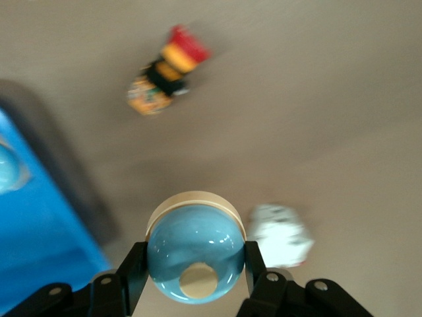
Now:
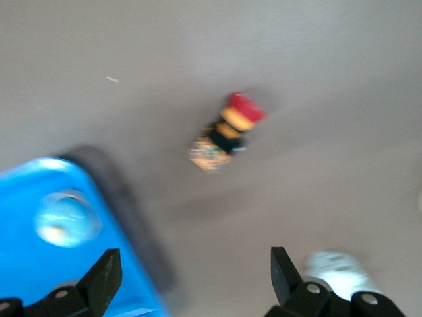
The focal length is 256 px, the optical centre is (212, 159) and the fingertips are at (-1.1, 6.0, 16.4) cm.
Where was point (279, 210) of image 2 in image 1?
[225, 161]
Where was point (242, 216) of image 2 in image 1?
[185, 166]
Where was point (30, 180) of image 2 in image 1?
out of view
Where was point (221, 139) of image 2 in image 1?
[161, 80]
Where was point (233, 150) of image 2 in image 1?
[174, 94]
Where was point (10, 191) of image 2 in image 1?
out of view
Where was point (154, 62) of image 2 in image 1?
out of view
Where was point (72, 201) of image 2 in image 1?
out of view
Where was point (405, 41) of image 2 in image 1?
out of view
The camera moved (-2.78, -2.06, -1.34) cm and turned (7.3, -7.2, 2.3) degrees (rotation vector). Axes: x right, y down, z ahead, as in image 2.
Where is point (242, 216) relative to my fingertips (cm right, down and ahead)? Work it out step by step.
Same point in image 1: (185, 166)
Lens distortion: small
With the camera's turn undone = (185, 166) rotated by (-7.3, 7.2, -2.3) degrees = (218, 199)
Disparity in x = 218 - 242 = -24 px
Pixels from centre = 218 - 212 = 6 px
Depth = (focal length × move right - pixels from centre × move ahead) / disparity = (256 × (-2.78) - 6 × (-1.34)) / (-24) = (-711.68 - (-8.04)) / (-24) = -703.64 / (-24) = 29.3 cm
Right of the camera = (x - centre x) × depth / focal length = (242 - 212) × 29.3 / 256 = 3.4 cm
Down from the camera = (y - centre y) × depth / focal length = (216 - 159) × 29.3 / 256 = 6.5 cm
From the fingertips = (right, down, depth) - fingertips = (3.4, 6.5, 29.3) - (-1.1, 6.0, 16.4) = (4.5, 0.5, 12.9) cm
Between the fingers? no
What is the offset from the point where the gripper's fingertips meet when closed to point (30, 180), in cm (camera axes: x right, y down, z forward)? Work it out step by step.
Same point in image 1: out of view, so can't triangulate
Estimated depth ≈ 27.0 cm
Right of the camera ≈ -19.5 cm
Down from the camera ≈ 2.2 cm
From the fingertips = (right, down, depth) - fingertips = (-19.5, 2.2, 27.0) - (-1.1, 6.0, 16.4) = (-18.4, -3.8, 10.6) cm
Between the fingers? no
